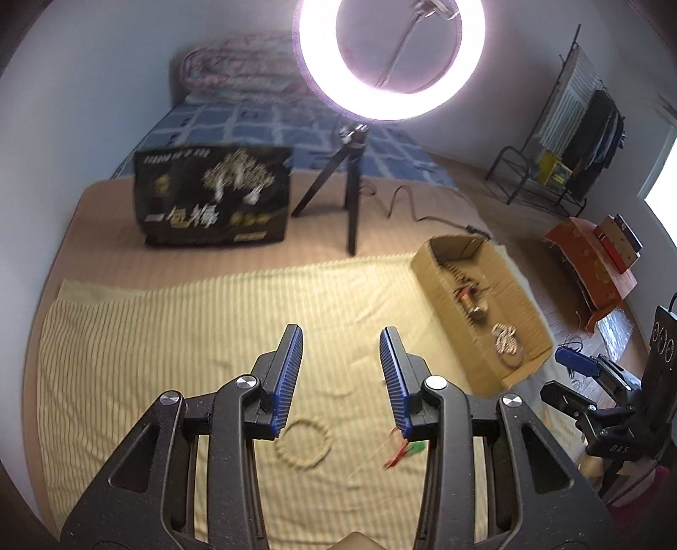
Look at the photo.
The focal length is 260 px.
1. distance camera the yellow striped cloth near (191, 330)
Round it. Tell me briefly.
The camera is 11 inches from the yellow striped cloth near (191, 330).
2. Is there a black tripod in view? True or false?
True
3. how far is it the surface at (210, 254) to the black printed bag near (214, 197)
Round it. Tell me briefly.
The distance is about 3 inches.
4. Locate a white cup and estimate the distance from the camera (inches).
I can't see the white cup here.
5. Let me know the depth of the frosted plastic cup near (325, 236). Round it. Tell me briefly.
I can't spot any frosted plastic cup.
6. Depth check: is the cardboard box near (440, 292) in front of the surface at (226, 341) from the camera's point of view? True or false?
False
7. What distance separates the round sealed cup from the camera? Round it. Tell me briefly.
I can't tell, because I don't see any round sealed cup.
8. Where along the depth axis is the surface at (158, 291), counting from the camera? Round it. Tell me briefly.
Maybe 11 inches.
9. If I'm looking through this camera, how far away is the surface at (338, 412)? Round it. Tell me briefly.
Roughly 10 inches.
